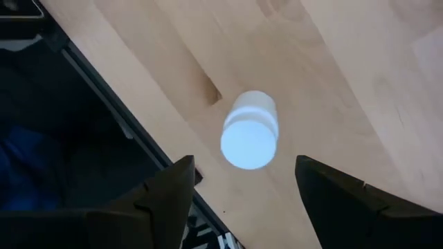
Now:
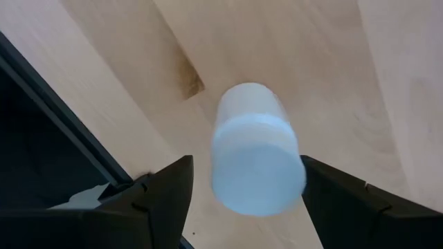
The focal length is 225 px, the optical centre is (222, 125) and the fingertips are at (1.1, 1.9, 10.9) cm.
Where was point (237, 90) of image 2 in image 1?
[243, 96]
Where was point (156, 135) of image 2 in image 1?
[192, 133]
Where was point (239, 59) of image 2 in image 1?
[243, 75]
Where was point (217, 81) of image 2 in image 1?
[230, 92]
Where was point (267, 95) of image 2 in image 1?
[263, 97]
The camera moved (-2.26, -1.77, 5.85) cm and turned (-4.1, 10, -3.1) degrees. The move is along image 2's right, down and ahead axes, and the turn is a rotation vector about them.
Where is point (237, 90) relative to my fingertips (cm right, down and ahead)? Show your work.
Match in image 1: (243, 96)
Lens distortion: small
With the camera's turn undone = (243, 96) rotated by (4.1, -10, 3.1) degrees = (206, 80)
Shift in x = 206 - 237 = -31 px
Pixels from centre = 206 - 222 = -16 px
Depth = (focal length * move right - pixels from centre * move ahead) / shift = (225 * (-2.26) - (-16) * 5.85) / (-31) = (-508.5 - (-93.6)) / (-31) = -414.9 / (-31) = 13.4 cm
Right of the camera = (x - centre x) * depth / focal length = (237 - 222) * 13.4 / 225 = 0.9 cm
Down from the camera = (y - centre y) * depth / focal length = (90 - 125) * 13.4 / 225 = -2.1 cm
From the fingertips = (right, down, depth) - fingertips = (0.9, -2.1, 13.4) - (1.1, 1.9, 10.9) = (-0.2, -4.0, 2.5) cm
Is that point where the fingertips would close? no
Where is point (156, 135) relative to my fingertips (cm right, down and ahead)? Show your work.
Match in image 1: (192, 133)
Lens distortion: small
With the camera's turn undone = (192, 133) rotated by (4.1, -10, 3.1) degrees = (151, 114)
Shift in y = 114 - 135 = -21 px
Pixels from centre = 114 - 125 = -11 px
Depth = (focal length * move down - pixels from centre * move ahead) / shift = (225 * (-1.77) - (-11) * 5.85) / (-21) = (-398.25 - (-64.35)) / (-21) = -333.9 / (-21) = 15.9 cm
Right of the camera = (x - centre x) * depth / focal length = (156 - 222) * 15.9 / 225 = -4.7 cm
Down from the camera = (y - centre y) * depth / focal length = (135 - 125) * 15.9 / 225 = 0.7 cm
From the fingertips = (right, down, depth) - fingertips = (-4.7, 0.7, 15.9) - (1.1, 1.9, 10.9) = (-5.8, -1.2, 5.0) cm
Is that point where the fingertips would close? no
